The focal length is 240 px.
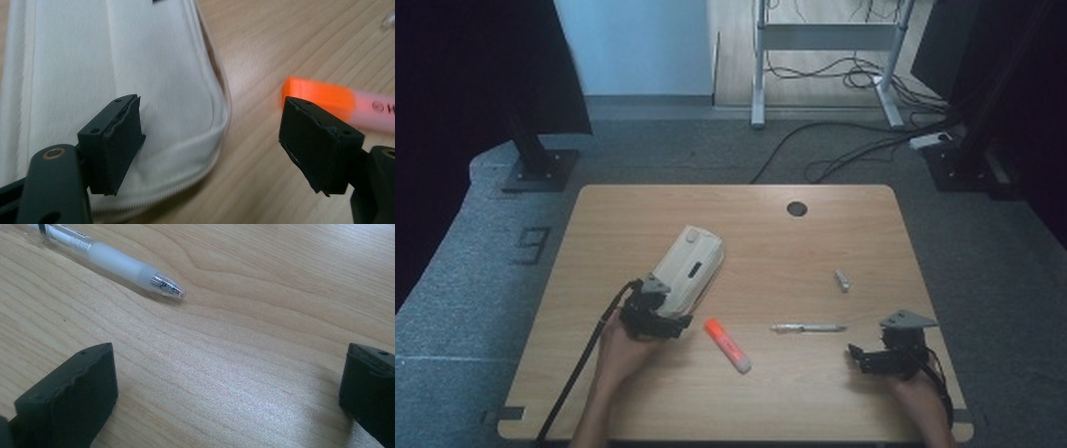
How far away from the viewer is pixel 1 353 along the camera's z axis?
11.0 centimetres

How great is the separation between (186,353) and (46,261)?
0.096m

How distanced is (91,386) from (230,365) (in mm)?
56

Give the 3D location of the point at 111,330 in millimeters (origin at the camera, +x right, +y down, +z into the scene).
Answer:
(-40, -2, 114)

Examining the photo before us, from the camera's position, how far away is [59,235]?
13.2 centimetres

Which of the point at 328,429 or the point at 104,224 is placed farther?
the point at 104,224

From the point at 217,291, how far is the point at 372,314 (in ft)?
0.246

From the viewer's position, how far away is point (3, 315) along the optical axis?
0.120 meters

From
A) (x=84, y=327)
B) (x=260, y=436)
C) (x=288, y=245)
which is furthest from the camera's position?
(x=288, y=245)

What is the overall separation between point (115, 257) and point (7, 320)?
5.9 centimetres

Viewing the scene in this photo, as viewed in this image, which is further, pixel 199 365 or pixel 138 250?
pixel 138 250

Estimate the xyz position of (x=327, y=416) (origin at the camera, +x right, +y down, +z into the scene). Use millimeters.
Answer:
(51, 32, 92)

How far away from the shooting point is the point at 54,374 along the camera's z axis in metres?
0.065

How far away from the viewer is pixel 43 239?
0.144m

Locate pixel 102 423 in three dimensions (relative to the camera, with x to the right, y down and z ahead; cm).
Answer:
(-3.0, 2.8, 7.8)

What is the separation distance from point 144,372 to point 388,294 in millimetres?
124

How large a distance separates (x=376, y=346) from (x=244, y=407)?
0.067 metres

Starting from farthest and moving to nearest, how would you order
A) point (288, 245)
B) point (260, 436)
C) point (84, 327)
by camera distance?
point (288, 245) → point (84, 327) → point (260, 436)

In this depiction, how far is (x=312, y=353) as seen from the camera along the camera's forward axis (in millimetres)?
105

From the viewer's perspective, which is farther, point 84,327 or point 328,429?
point 84,327

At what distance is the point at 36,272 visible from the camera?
0.132 m

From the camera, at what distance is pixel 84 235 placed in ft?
0.430

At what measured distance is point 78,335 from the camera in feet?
0.371
